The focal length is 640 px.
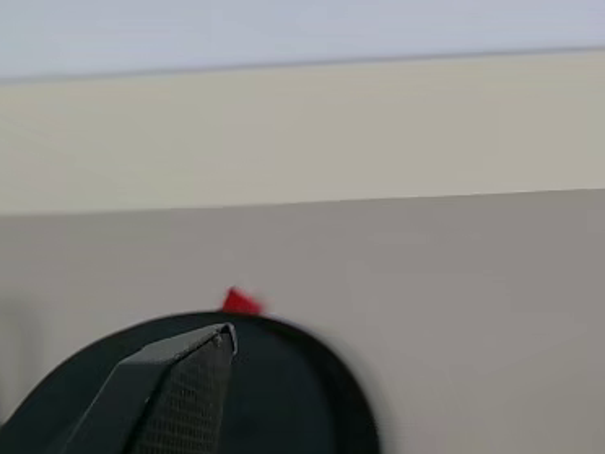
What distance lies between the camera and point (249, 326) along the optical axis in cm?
32.6

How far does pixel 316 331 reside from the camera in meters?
0.336

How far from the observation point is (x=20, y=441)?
0.951 ft

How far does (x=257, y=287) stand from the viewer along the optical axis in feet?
1.210

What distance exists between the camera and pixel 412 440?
277 millimetres

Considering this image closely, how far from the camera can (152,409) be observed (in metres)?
0.072

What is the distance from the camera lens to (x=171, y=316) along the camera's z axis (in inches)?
13.56

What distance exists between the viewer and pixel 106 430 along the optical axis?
6.9 centimetres
